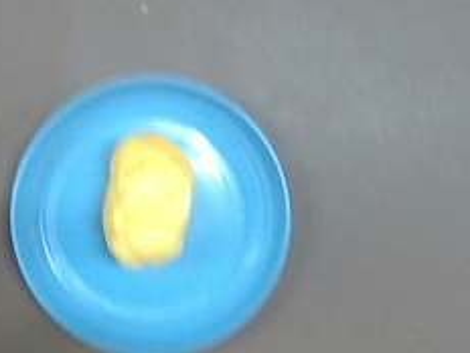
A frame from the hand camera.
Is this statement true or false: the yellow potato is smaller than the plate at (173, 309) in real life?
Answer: True
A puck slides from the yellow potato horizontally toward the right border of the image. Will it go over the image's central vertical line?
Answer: Yes
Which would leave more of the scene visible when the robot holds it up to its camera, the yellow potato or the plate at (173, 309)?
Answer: The yellow potato
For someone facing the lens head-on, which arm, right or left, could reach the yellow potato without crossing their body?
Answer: Right
